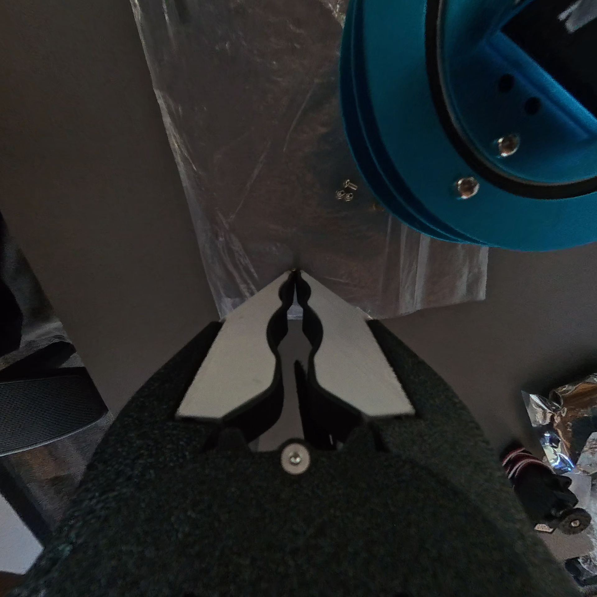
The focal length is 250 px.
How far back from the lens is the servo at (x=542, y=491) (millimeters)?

Roughly 176 mm.

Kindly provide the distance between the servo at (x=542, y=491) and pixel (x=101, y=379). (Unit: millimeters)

Roughly 315 mm.

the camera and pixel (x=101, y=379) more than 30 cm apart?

Nope.

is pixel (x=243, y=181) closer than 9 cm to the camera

Nope.

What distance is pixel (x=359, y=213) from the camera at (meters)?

Roughly 0.147 m.

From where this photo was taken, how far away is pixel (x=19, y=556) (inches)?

Roughly 44.4 in.

